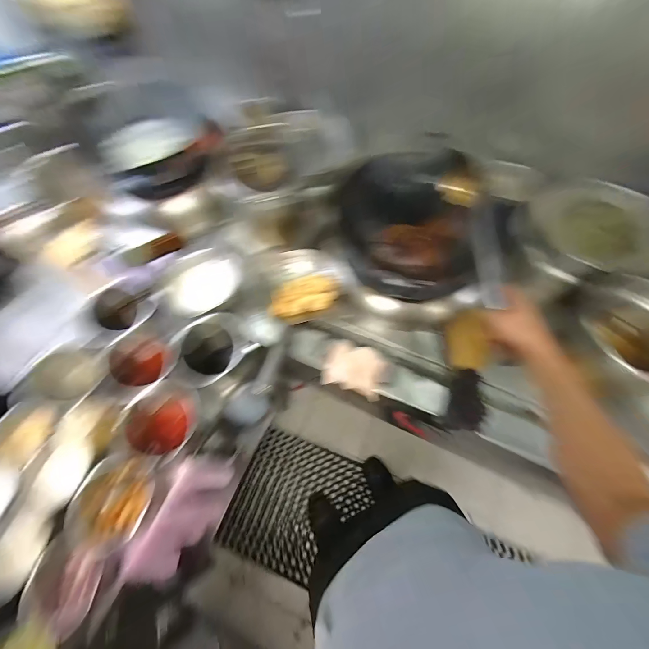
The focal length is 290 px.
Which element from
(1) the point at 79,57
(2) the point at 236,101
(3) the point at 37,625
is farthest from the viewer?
(1) the point at 79,57

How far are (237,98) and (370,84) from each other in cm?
40.2

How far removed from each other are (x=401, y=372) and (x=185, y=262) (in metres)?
0.573

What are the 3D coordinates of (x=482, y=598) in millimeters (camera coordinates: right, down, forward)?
(181, 313, 329)

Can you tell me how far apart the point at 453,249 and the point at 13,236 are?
1.311 metres

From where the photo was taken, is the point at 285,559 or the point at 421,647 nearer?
the point at 421,647

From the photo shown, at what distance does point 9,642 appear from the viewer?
0.463 meters

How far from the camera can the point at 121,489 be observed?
57.4cm

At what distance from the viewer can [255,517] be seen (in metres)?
1.197

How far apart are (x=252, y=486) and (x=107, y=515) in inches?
30.56

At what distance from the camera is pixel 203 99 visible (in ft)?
2.794

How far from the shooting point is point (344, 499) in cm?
121.6

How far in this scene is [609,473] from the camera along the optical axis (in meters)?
0.352

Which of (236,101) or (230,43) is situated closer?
(230,43)

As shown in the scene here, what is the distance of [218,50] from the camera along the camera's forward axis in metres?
0.794

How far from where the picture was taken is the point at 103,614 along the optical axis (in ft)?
1.714

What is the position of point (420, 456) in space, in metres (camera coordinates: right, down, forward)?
(0.453, 0.622, 1.354)

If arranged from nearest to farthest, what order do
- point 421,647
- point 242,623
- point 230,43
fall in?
1. point 421,647
2. point 230,43
3. point 242,623

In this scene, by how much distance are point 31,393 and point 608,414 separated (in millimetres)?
1389

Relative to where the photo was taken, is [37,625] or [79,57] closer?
[37,625]

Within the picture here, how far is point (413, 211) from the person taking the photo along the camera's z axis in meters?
0.752

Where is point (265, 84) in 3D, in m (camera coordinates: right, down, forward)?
(-0.175, -0.708, 0.849)

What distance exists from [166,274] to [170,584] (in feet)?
3.463
